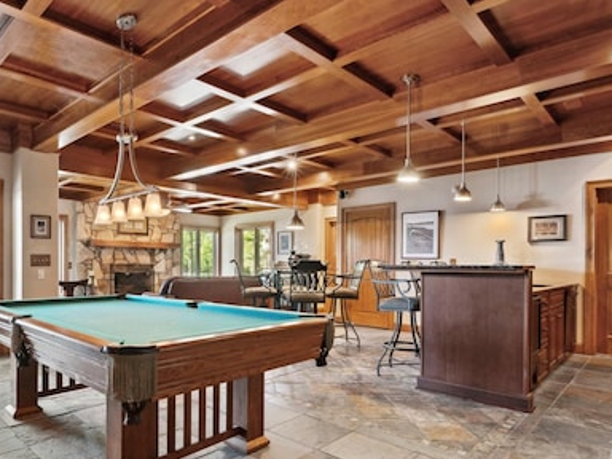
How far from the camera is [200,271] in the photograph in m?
11.3

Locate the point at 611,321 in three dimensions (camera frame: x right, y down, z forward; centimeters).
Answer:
(360, 114, 574)

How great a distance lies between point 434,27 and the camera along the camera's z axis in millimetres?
3065

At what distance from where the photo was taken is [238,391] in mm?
2578

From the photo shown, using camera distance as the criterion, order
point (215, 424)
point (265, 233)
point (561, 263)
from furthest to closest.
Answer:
point (265, 233)
point (561, 263)
point (215, 424)

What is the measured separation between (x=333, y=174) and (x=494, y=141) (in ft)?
7.48

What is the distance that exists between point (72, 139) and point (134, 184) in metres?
2.08

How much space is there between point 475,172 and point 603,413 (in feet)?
12.7

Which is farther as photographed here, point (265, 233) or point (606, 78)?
point (265, 233)

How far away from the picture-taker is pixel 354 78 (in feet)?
12.1

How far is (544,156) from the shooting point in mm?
6114

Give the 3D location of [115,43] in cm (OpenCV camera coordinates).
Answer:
(-135, -130, 295)

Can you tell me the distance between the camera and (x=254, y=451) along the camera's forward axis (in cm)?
244

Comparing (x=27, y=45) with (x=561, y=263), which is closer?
(x=27, y=45)

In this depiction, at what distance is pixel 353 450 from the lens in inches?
100

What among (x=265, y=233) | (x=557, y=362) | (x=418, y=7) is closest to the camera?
(x=418, y=7)

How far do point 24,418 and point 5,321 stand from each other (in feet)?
2.87

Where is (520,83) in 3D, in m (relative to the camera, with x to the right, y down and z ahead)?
(1.53, -1.05, 3.55)

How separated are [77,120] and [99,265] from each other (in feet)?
18.5

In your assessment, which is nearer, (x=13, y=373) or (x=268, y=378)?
(x=13, y=373)

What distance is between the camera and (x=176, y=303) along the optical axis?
3.27 metres

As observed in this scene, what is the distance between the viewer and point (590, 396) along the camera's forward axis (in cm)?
394

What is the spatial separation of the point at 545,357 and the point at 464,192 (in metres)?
2.02
